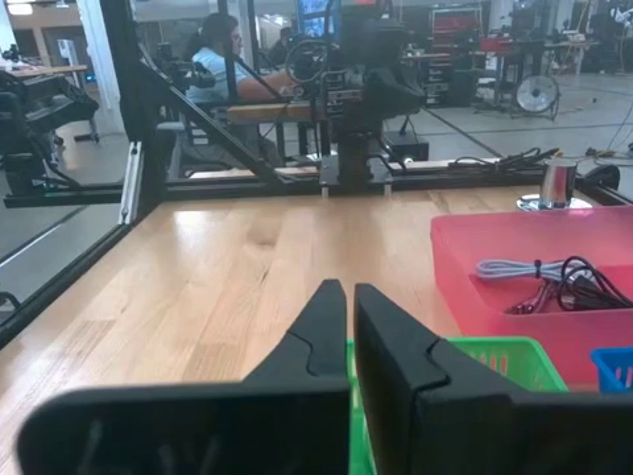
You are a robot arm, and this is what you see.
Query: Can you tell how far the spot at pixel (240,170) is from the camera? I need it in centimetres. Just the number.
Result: 84.8
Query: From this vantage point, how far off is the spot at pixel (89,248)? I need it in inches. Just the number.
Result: 23.2
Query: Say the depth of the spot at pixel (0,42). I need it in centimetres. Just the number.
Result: 394.2
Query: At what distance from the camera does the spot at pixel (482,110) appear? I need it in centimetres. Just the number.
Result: 484.2
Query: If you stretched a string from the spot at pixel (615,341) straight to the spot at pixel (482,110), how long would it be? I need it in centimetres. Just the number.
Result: 507.7
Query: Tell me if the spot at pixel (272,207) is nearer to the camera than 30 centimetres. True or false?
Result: False
